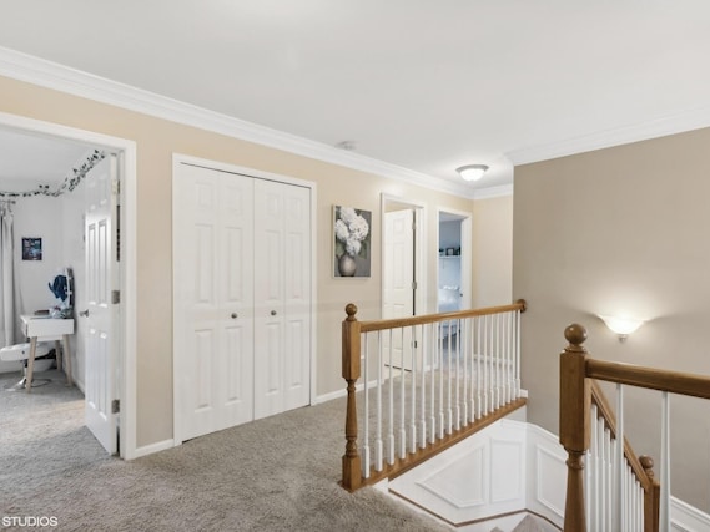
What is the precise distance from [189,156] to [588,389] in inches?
108

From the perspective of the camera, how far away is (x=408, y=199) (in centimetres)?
447

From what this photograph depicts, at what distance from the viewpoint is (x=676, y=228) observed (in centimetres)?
294

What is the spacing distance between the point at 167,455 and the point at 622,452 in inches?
99.9

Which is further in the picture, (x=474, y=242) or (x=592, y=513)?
(x=474, y=242)

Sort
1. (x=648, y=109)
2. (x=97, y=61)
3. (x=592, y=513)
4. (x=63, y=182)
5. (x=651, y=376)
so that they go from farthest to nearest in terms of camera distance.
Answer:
(x=63, y=182)
(x=648, y=109)
(x=97, y=61)
(x=592, y=513)
(x=651, y=376)

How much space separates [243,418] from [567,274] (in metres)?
3.07

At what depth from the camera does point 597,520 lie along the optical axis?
5.79ft

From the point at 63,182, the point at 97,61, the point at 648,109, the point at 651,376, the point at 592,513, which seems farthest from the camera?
the point at 63,182

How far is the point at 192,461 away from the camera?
245cm

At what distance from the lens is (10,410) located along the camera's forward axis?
3.45 m

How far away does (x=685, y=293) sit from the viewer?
2885mm

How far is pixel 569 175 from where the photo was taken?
352cm

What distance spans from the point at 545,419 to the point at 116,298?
12.2 feet

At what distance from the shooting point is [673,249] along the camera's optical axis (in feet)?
9.68

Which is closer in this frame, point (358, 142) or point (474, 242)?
point (358, 142)

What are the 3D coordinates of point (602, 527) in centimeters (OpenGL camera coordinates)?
(120, -127, -187)

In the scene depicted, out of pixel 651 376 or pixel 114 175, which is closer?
pixel 651 376

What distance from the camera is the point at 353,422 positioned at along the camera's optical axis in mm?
2197

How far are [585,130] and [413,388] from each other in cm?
257

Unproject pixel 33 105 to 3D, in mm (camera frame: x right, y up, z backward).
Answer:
(-1802, 901, -2151)

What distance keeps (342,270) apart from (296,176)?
3.28ft

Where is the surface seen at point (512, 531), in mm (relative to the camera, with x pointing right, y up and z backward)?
(1397, -2362, -3422)
